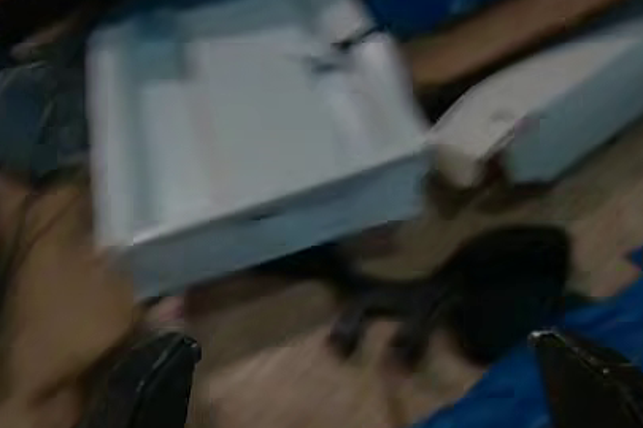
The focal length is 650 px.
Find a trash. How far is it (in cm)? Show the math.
Pixel: (556, 105)
Edges: (577, 36), (631, 122)
Size in the image = sqrt((631 - 577)^2 + (122 - 36)^2) = 102 px
True size: about 3.5 cm
Distance = focal length * true size / size in the image = 650 * 3.5 / 102 = 22.3 cm
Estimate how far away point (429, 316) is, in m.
0.207
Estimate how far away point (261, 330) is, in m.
0.219
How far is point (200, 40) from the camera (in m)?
0.270
